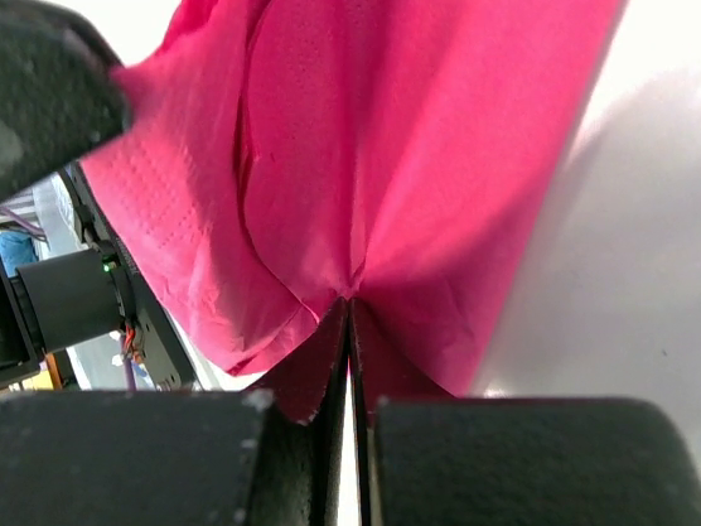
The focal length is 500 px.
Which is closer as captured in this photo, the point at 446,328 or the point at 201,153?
the point at 201,153

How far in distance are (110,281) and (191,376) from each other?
9.1 cm

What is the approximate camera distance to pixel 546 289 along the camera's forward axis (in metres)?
0.104

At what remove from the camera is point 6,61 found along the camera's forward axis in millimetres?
52

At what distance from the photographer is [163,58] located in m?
0.083

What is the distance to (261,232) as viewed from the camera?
0.122 m

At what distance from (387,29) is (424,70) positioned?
0.47 inches

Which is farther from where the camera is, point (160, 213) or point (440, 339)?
point (440, 339)

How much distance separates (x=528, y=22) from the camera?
0.085m

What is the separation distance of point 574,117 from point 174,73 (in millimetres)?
72

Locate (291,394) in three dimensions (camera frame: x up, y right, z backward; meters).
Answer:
(-0.021, -0.009, -0.081)

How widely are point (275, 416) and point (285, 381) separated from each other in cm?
5.0

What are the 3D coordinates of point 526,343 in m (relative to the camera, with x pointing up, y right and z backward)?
(-0.018, 0.040, -0.113)

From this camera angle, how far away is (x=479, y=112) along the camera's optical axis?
3.78 inches

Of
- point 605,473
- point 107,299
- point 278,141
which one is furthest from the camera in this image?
point 107,299

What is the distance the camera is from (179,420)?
0.033 meters

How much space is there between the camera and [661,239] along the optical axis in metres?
0.084

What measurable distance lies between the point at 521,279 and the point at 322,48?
0.218ft

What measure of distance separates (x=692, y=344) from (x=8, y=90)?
0.108m

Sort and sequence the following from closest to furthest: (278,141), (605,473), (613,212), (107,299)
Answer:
(605,473), (613,212), (278,141), (107,299)

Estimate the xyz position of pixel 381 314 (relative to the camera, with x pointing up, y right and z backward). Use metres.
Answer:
(-0.014, 0.008, -0.131)

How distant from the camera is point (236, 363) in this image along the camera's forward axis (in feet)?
0.475

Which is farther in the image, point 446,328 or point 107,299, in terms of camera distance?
point 107,299
